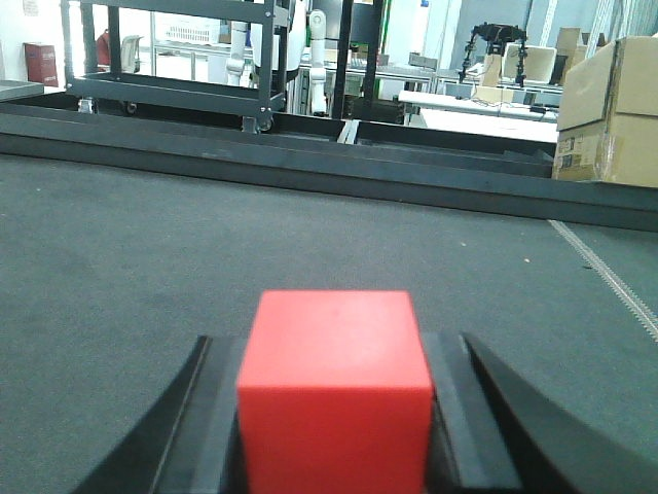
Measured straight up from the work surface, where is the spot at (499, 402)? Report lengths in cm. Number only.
25.0
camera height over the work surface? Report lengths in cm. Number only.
30.5
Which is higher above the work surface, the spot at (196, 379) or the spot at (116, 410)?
spot at (196, 379)
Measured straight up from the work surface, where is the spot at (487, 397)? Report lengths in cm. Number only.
24.8
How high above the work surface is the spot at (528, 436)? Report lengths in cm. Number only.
25.3
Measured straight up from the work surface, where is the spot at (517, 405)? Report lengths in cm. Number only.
25.1
